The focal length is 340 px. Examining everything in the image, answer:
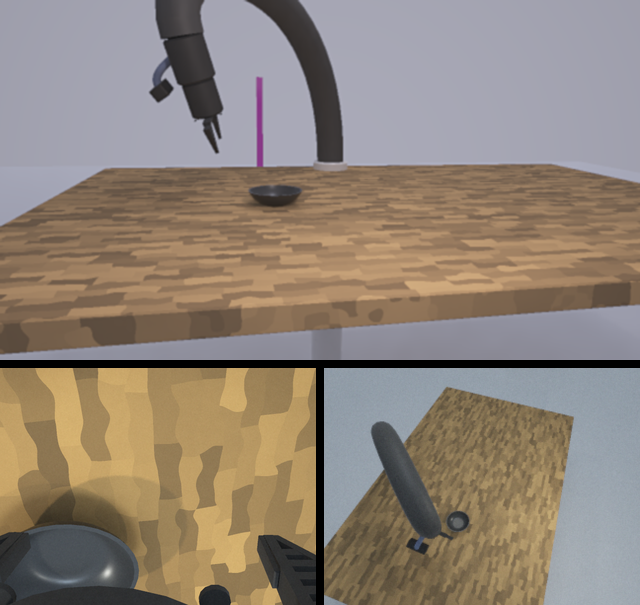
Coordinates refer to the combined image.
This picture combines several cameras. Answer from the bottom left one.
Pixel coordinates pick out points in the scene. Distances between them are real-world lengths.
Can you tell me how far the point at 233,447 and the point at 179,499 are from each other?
51 mm

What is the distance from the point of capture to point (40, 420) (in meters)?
0.19

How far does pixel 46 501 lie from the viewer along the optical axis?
220mm

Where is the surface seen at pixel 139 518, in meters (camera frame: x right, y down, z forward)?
(-0.012, 0.022, 0.240)

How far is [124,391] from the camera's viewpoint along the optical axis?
0.19m

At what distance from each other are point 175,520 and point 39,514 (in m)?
0.09

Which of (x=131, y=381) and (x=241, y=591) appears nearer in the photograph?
(x=131, y=381)

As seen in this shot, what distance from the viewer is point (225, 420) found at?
20.5cm

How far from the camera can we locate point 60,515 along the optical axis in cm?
22.8

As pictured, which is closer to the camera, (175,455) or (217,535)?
(175,455)

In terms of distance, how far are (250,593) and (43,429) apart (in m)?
0.23

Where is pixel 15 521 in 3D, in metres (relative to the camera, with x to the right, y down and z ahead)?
(-0.091, 0.022, 0.225)

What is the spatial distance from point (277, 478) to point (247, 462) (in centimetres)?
2.9

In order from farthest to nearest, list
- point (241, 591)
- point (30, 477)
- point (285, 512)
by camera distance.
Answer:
point (241, 591)
point (285, 512)
point (30, 477)

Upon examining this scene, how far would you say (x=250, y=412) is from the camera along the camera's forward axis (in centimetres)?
20.4

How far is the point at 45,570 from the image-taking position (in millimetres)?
249

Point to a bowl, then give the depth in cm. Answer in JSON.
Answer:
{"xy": [72, 559], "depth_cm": 24.7}

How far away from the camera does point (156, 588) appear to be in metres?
0.29
